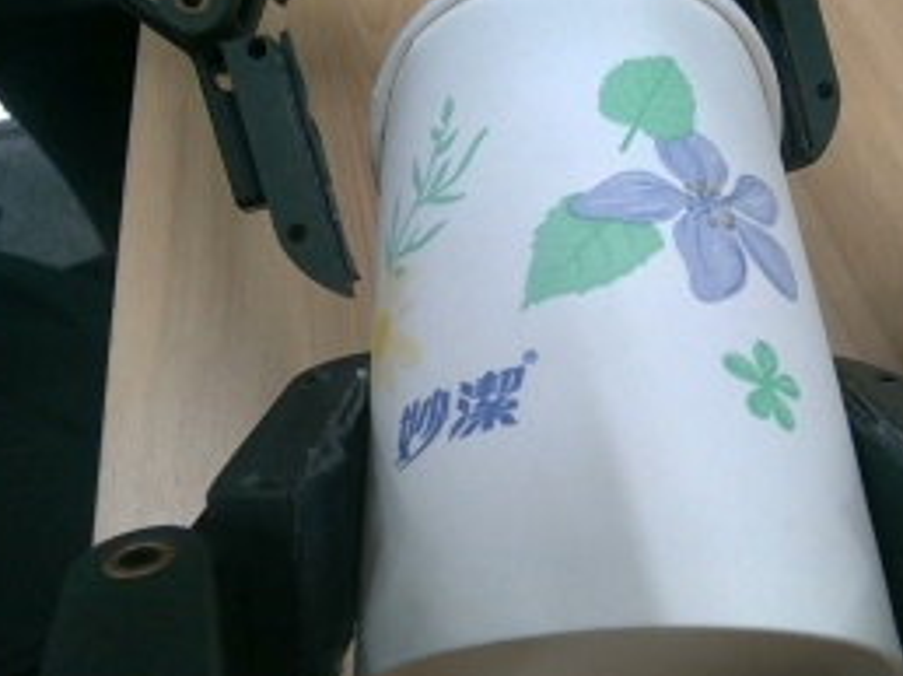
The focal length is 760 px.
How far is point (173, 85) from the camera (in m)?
0.30
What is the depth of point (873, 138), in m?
0.26
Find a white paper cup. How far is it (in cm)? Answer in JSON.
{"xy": [624, 611], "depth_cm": 6.1}
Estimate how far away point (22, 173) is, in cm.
120.0
